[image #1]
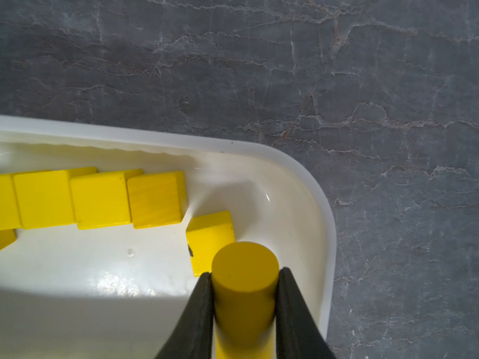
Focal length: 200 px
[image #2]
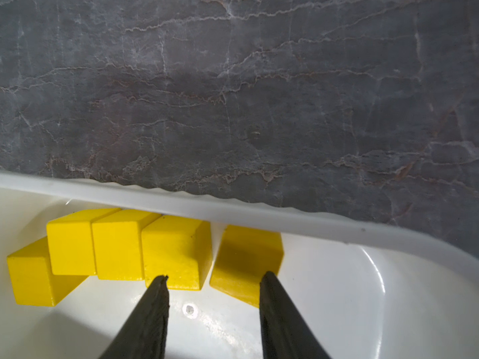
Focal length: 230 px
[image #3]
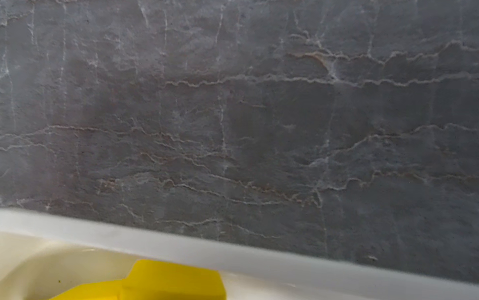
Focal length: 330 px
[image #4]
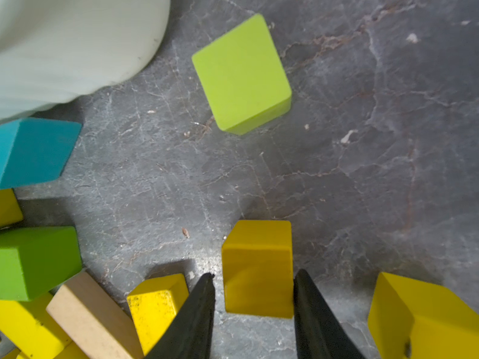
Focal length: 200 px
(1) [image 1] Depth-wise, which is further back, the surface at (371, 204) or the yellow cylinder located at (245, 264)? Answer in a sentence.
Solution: Comparing the surface at (371, 204) with the yellow cylinder located at (245, 264), the object at greater depth is the surface at (371, 204).
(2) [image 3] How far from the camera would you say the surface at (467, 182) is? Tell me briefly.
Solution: The depth of the surface at (467, 182) is 0.148 m.
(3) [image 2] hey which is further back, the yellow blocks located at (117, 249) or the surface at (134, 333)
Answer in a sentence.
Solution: Depth comparison of the yellow blocks located at (117, 249) and the surface at (134, 333): the farther is the yellow blocks located at (117, 249).
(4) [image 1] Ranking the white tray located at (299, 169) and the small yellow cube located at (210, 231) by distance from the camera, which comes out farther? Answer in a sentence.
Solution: Of the white tray located at (299, 169) and the small yellow cube located at (210, 231), the one sitting further away is the small yellow cube.
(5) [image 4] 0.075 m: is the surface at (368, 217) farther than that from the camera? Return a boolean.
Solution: True
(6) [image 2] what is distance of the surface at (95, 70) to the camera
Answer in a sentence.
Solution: The camera sees the surface at (95, 70) at a depth of 0.141 m.
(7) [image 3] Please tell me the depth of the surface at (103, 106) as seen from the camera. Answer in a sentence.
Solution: From where the picture was taken, the surface at (103, 106) is about 0.152 m away.
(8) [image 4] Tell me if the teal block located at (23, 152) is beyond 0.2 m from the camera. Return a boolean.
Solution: False
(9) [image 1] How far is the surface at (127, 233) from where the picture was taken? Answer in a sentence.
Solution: From the lens, the surface at (127, 233) is about 0.154 m away.
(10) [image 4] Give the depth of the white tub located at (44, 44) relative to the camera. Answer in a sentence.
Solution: The white tub located at (44, 44) is at a depth of 0.066 m.
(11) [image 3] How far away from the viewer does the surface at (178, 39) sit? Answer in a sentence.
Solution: Judging by eye, the surface at (178, 39) is 0.157 m from the camera.
